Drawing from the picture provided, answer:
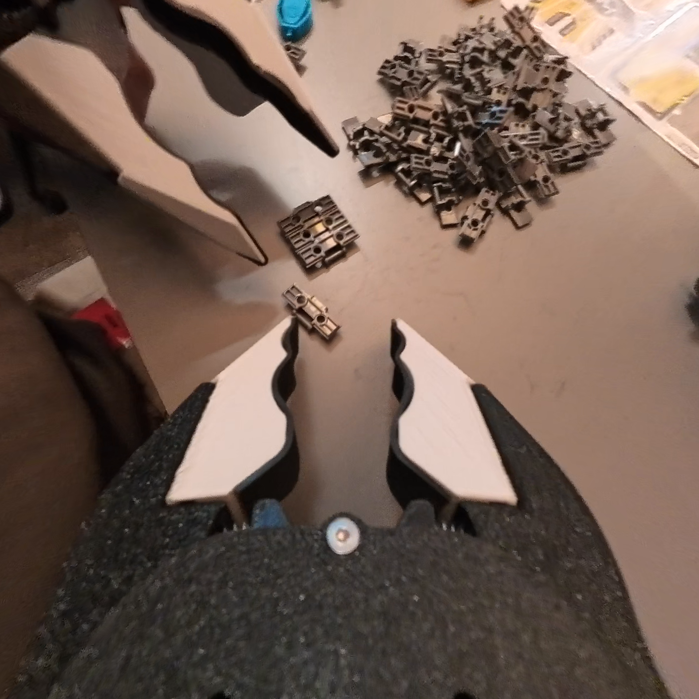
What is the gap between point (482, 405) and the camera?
85mm

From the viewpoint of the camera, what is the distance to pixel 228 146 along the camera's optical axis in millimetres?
196

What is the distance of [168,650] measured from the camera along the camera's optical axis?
0.040 m

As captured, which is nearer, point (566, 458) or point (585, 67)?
point (566, 458)

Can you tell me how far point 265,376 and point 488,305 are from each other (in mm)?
144

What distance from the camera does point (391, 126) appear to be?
19.1 centimetres

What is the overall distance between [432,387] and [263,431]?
5.1 centimetres

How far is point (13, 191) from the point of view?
2.986 ft

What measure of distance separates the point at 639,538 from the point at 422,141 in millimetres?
260

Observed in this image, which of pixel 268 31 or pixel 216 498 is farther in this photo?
pixel 268 31

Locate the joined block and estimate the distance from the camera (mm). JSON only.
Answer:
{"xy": [317, 236], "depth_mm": 178}

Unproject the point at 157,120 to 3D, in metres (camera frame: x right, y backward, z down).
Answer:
(-0.130, -0.199, -0.155)

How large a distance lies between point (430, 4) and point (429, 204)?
0.175m

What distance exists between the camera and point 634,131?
0.207m

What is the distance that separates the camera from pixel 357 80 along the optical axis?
210mm

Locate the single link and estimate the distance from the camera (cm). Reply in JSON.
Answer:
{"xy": [311, 318], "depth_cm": 16.9}

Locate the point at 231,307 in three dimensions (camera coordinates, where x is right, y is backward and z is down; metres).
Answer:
(-0.070, -0.174, -0.025)

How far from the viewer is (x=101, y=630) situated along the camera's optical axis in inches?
1.67

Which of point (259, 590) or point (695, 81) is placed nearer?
point (259, 590)
